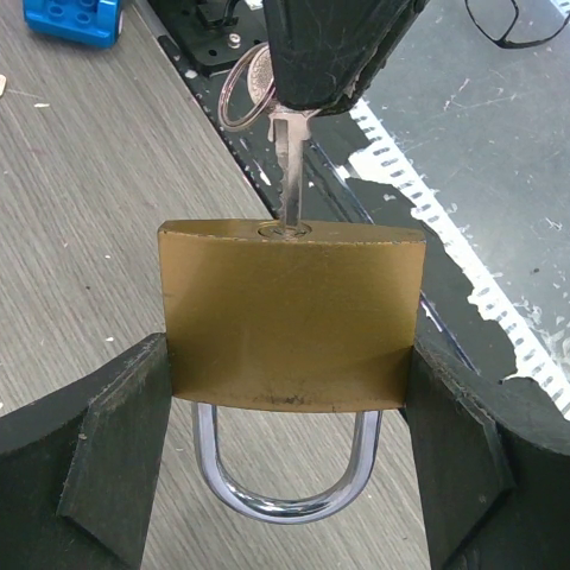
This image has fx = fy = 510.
### To grasp the padlock @ (290, 305), what opening width is needed? In inches, please. Answer in a sentence.
The padlock @ (290, 305) is roughly 2.5 in across.

